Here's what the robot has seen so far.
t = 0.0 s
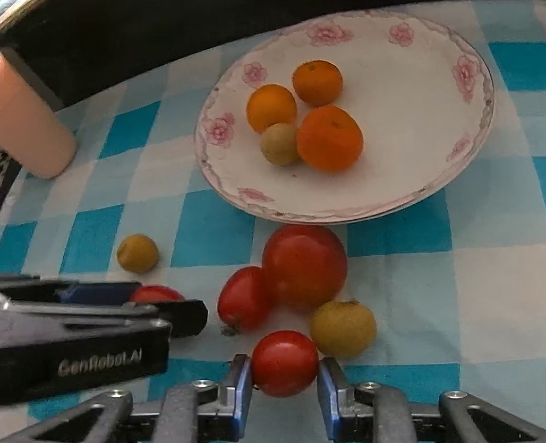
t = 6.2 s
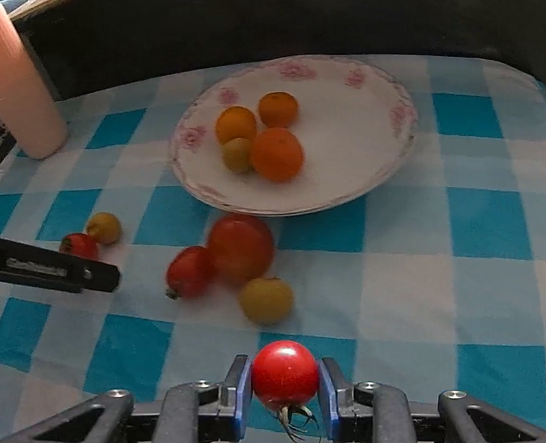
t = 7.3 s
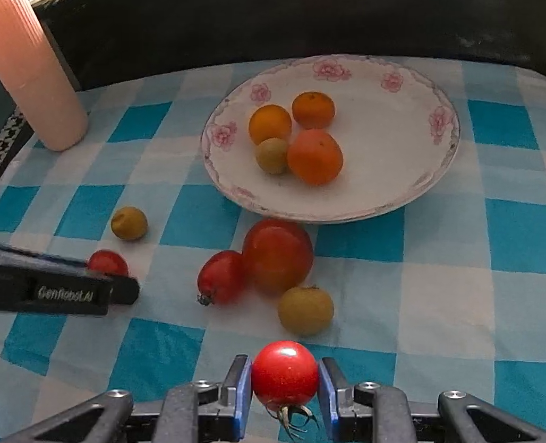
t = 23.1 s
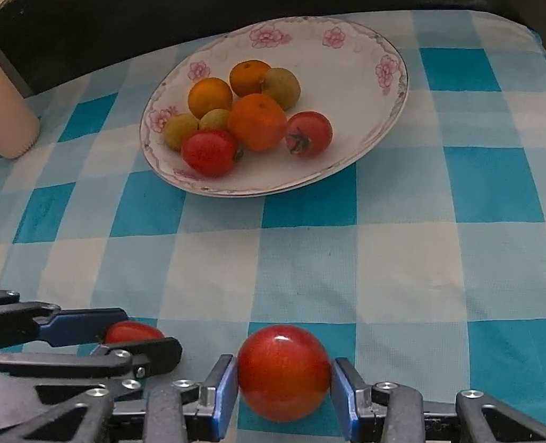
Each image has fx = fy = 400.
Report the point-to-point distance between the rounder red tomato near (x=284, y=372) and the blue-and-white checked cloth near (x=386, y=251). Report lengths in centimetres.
roughly 10.2 cm
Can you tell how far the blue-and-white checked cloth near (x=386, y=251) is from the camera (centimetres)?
roughly 20.6 cm
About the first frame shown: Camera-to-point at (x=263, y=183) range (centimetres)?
roughly 23.3 cm
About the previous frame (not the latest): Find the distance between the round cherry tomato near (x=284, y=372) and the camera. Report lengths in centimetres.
roughly 12.5 cm
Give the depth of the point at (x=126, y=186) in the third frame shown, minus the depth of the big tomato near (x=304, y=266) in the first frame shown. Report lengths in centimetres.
14.7 cm
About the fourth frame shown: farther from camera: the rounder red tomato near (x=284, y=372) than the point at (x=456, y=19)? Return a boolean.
false
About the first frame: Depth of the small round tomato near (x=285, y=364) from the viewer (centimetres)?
roughly 12.8 cm
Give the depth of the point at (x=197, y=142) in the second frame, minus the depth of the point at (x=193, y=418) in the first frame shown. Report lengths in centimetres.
23.2 cm
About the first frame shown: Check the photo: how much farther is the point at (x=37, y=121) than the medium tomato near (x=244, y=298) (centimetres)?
roughly 11.7 cm
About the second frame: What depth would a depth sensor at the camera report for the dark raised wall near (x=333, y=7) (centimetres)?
roughly 32.5 cm
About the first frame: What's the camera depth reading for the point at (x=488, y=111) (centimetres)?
roughly 17.9 cm
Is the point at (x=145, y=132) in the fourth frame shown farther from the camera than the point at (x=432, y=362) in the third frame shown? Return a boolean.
true
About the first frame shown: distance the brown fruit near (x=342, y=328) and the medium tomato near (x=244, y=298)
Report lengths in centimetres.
roughly 5.2 cm
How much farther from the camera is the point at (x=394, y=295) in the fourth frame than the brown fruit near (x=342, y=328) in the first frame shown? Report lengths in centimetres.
2.5 cm
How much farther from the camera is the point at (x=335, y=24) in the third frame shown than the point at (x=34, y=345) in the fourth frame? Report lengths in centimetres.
10.9 cm
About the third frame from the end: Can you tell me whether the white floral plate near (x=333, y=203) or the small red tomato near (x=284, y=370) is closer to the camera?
the small red tomato
